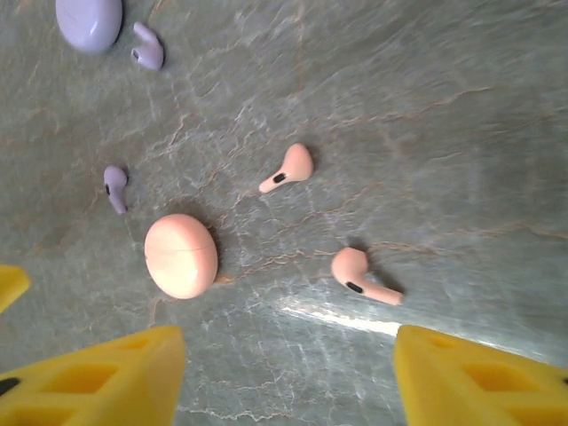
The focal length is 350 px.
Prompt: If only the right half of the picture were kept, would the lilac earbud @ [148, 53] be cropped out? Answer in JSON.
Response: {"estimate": "yes"}

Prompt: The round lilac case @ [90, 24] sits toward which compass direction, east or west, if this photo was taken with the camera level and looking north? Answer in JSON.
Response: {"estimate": "west"}

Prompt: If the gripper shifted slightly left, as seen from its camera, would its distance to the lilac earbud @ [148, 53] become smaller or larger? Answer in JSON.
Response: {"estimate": "smaller"}

